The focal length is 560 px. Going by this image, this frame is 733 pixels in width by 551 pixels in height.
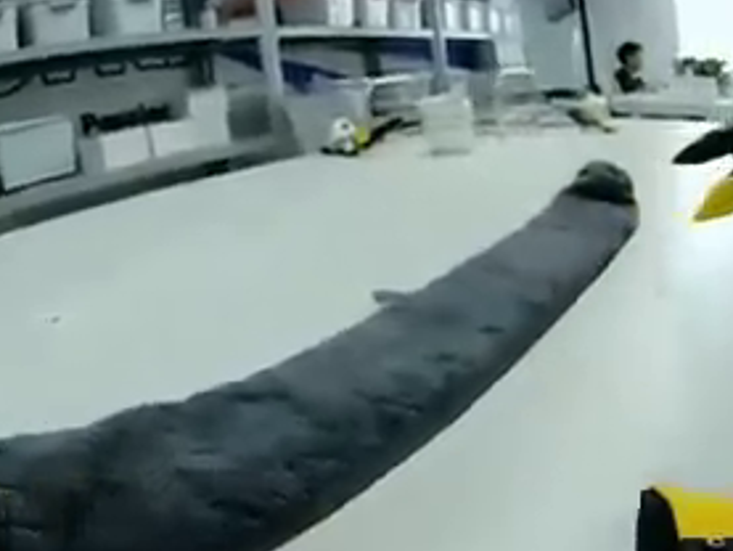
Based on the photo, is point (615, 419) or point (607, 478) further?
point (615, 419)

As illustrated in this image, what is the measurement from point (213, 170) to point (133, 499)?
9.766 feet

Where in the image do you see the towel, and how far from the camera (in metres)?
(332,398), 0.267 metres

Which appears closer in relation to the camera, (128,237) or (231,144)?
(128,237)

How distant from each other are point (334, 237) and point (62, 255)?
389 millimetres

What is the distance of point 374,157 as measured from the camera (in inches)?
51.05

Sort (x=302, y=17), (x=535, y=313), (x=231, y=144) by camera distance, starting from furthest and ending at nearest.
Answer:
(x=302, y=17)
(x=231, y=144)
(x=535, y=313)

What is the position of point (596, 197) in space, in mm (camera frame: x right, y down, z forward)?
(260, -85, 590)

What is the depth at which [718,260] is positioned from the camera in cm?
45.2

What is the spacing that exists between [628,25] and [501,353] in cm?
610.8

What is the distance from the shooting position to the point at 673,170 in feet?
2.85

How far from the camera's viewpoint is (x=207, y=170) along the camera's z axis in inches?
117.13

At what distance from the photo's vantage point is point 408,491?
9.31 inches

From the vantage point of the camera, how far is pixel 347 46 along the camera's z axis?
12.708 ft

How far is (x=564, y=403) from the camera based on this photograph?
287 mm

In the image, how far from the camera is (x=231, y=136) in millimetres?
2840

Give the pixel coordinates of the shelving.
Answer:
(223, 41)

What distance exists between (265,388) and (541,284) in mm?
217

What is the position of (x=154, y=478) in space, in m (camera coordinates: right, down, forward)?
(-0.084, 0.083, 0.206)
